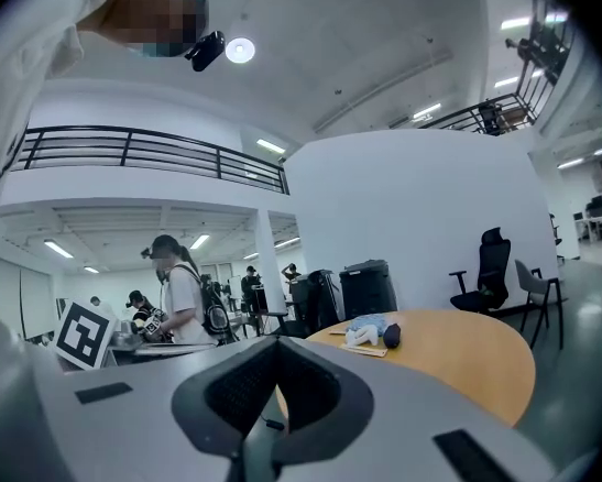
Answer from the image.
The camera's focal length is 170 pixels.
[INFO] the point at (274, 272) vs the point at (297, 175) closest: the point at (274, 272)
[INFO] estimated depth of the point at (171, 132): 208 cm
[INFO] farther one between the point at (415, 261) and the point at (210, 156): the point at (210, 156)
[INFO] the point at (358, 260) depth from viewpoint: 252 cm
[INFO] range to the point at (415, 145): 203 cm
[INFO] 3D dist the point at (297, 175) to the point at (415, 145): 216 cm
